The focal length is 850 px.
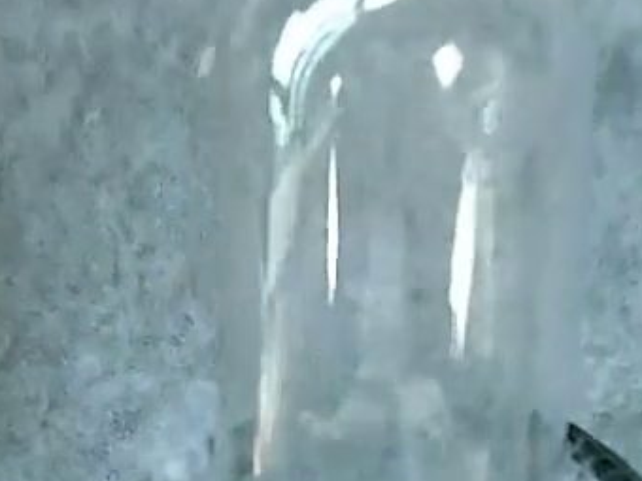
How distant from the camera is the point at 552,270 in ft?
0.509

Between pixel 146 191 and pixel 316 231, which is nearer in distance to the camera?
pixel 316 231

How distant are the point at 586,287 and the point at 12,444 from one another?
12.9 centimetres

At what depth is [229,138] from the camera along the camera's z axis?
17.3 cm

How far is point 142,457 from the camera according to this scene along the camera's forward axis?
181 millimetres

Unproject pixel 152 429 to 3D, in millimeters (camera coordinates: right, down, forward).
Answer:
(-36, 40, 180)

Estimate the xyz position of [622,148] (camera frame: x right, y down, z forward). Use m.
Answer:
(0.054, -0.016, 0.156)

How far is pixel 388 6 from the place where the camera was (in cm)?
15.9

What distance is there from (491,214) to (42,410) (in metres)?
0.107

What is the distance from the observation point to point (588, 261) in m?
0.157

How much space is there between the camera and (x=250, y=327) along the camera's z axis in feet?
0.545

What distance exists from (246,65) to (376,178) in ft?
0.119

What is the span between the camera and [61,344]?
0.187 m

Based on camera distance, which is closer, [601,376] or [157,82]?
[601,376]

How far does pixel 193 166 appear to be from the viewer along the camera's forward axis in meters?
0.179

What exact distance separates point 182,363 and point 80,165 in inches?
1.91

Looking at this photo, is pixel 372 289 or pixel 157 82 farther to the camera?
pixel 157 82

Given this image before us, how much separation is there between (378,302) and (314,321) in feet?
0.042

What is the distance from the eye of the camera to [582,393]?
0.507 ft

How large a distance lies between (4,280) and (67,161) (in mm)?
31

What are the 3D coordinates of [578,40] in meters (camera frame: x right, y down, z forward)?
(0.046, -0.036, 0.158)
